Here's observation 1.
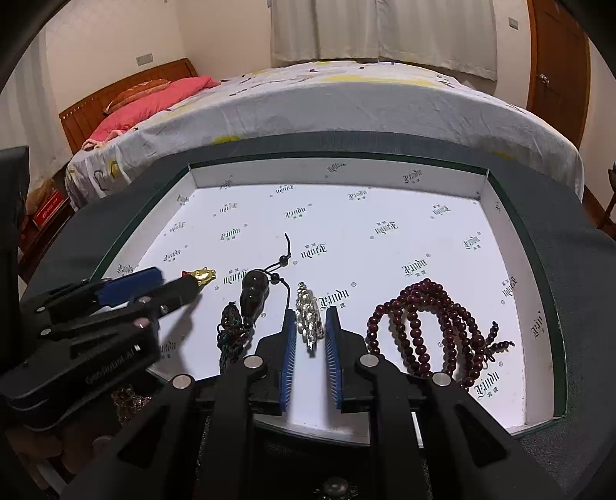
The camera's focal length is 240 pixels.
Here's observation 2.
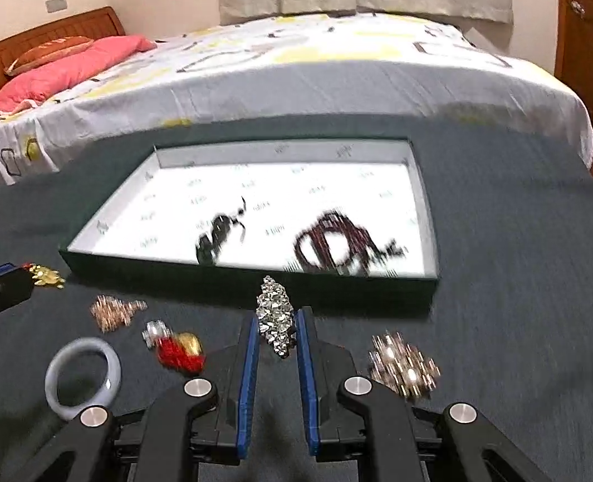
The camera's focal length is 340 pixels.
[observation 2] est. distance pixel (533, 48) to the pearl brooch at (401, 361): 2221 mm.
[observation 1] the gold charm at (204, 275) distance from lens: 161 mm.
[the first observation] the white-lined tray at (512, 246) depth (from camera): 127 mm.
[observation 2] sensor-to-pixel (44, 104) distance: 871 mm.
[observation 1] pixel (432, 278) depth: 140 mm.
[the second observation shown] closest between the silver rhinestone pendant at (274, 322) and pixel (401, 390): The silver rhinestone pendant at (274, 322).
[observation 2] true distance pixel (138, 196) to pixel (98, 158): 243 mm.
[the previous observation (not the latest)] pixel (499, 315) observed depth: 113 mm.
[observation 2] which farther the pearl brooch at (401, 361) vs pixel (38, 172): Pixel (38, 172).
